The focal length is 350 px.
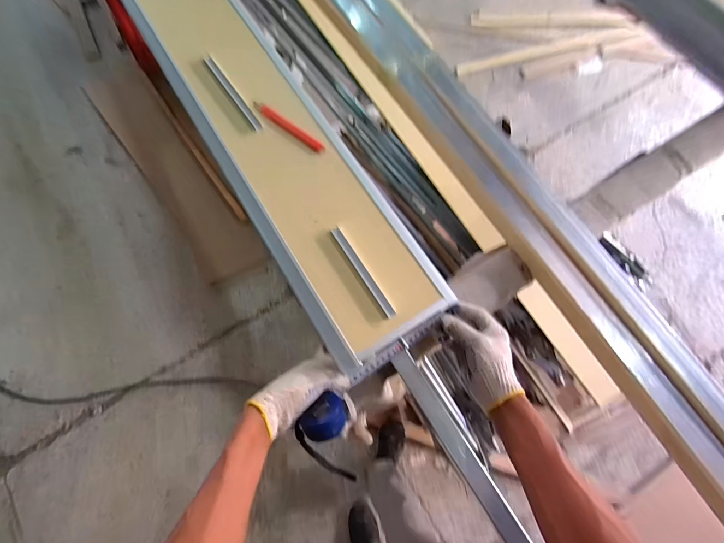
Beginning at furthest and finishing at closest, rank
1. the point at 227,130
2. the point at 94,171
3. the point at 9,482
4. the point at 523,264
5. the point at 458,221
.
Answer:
the point at 94,171 → the point at 9,482 → the point at 458,221 → the point at 523,264 → the point at 227,130

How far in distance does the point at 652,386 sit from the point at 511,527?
30.4 cm

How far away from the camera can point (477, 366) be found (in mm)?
468

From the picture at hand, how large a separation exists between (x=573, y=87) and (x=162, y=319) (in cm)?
234.9

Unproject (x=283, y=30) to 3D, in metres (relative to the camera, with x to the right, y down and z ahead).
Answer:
(-0.345, -1.060, 1.521)

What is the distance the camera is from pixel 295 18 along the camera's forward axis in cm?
146.6

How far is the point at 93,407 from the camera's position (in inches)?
53.10

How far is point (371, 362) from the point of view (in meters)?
0.514

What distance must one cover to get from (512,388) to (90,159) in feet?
6.675

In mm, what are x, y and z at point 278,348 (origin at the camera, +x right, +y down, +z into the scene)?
(-343, 314, 1413)

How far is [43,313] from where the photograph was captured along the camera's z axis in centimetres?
140.8

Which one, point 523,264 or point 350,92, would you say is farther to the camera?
point 350,92

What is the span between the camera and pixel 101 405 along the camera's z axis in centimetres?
135.2

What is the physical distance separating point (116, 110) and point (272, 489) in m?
1.886

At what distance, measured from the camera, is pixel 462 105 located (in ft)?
2.236

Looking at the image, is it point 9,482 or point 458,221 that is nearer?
point 458,221

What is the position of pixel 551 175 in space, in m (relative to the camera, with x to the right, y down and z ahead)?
(0.932, -0.472, 1.701)

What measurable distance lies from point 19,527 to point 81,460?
0.893 feet

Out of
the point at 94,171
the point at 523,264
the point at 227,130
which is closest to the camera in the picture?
the point at 227,130

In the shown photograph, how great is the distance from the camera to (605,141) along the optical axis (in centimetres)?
178.0

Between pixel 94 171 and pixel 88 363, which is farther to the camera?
pixel 94 171

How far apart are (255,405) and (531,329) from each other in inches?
37.05

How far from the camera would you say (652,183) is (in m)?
0.678
